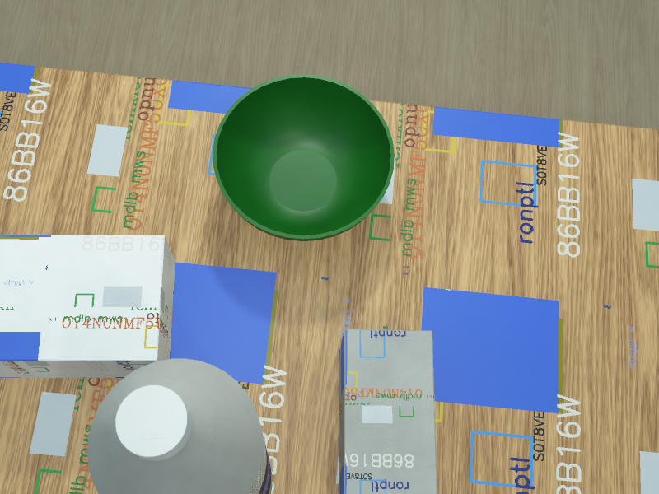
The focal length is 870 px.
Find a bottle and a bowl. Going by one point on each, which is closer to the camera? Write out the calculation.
Bottle: pixel (178, 434), depth ≈ 36.7 cm
Bowl: pixel (303, 157), depth ≈ 75.0 cm
Comparison: 36.7 < 75.0
Closer to the camera: bottle
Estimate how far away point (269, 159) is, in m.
0.75
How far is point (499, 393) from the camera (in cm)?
69.2
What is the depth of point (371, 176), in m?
0.72
